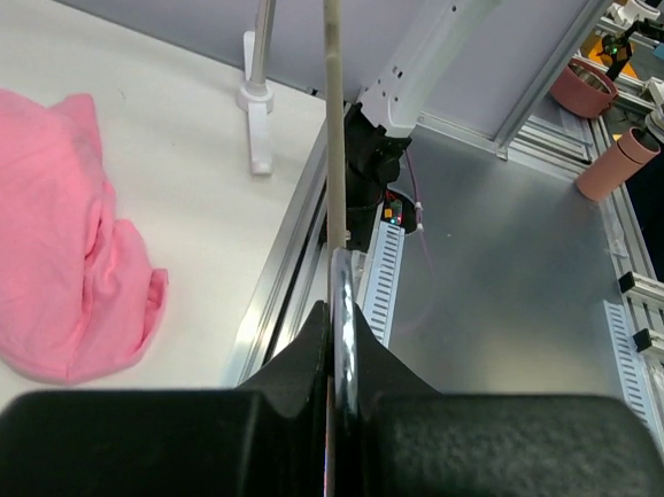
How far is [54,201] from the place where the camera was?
456mm

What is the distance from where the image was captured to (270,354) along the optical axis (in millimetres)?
494

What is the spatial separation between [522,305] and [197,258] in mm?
450

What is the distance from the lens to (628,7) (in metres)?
1.10

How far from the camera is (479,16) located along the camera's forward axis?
441 millimetres

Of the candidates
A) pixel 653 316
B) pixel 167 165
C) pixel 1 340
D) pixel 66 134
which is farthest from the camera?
pixel 653 316

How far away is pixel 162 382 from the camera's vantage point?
0.45 m

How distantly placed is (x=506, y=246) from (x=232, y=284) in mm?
430

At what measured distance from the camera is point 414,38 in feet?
1.56

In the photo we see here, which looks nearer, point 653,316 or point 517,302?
point 517,302

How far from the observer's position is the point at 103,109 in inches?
25.80

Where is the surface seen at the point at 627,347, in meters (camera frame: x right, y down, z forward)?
(0.434, 0.145, 0.637)

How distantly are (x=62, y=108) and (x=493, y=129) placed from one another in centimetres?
73.4

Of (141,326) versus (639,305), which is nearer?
(141,326)

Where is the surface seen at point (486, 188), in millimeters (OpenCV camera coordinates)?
(272, -105, 781)

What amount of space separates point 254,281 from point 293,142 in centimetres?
27.6

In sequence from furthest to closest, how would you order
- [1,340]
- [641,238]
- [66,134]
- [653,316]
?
[641,238], [653,316], [66,134], [1,340]

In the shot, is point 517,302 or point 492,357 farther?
point 517,302

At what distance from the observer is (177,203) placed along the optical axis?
58.6 centimetres

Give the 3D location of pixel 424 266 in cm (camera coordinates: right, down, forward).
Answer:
(13.1, 2.6, 63.0)

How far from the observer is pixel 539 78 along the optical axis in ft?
2.53

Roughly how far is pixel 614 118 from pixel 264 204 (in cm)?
98.5

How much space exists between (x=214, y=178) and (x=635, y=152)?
2.317 feet
